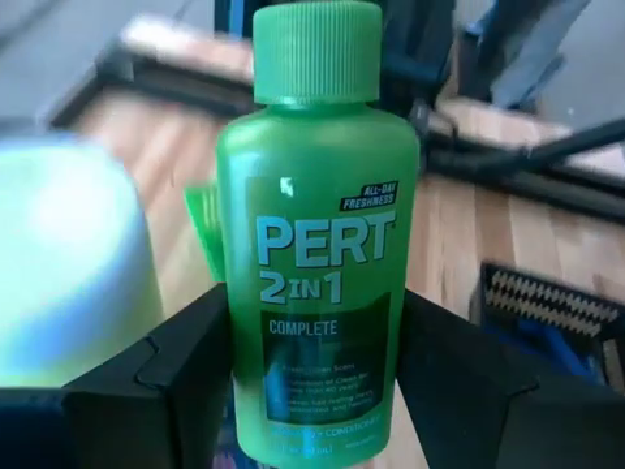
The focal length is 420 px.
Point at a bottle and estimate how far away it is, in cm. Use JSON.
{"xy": [319, 155], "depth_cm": 7.1}
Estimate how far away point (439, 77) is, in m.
0.433
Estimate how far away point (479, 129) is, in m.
0.599
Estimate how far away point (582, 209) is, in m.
0.521
